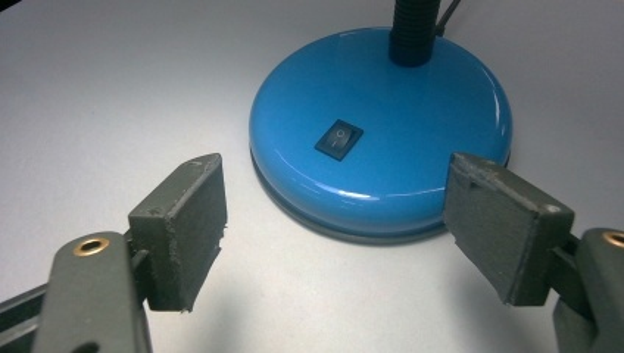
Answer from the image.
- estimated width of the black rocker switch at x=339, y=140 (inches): 0.6
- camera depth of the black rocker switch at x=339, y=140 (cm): 15.7
